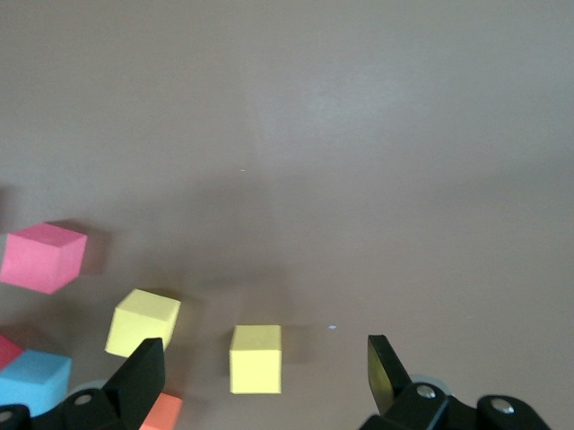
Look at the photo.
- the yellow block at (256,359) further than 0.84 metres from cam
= No
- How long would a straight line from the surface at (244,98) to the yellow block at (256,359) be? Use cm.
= 32
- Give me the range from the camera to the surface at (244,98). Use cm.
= 42
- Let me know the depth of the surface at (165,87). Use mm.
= 417
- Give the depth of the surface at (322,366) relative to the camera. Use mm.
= 497
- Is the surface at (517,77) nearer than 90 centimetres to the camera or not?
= Yes
